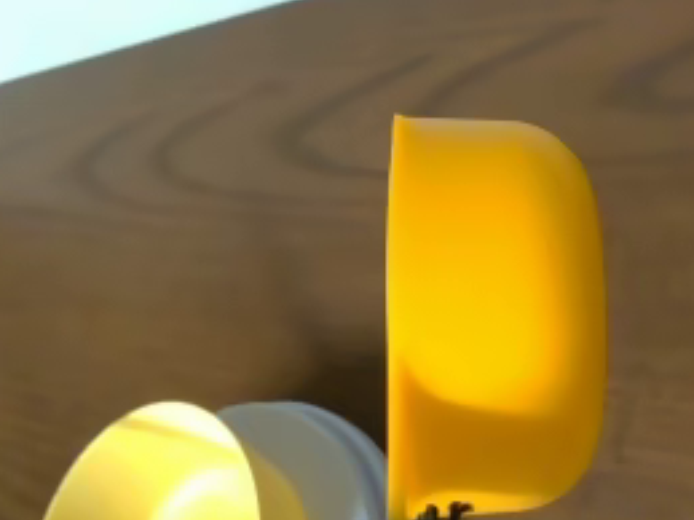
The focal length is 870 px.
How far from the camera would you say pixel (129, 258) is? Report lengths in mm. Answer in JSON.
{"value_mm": 542}

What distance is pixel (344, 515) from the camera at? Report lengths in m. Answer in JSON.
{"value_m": 0.323}

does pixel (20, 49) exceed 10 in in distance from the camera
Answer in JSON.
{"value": true}

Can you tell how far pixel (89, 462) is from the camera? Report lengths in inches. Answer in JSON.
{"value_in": 13.7}

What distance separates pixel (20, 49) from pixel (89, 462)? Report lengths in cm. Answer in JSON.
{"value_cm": 45.6}

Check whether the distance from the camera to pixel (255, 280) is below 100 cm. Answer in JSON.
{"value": true}

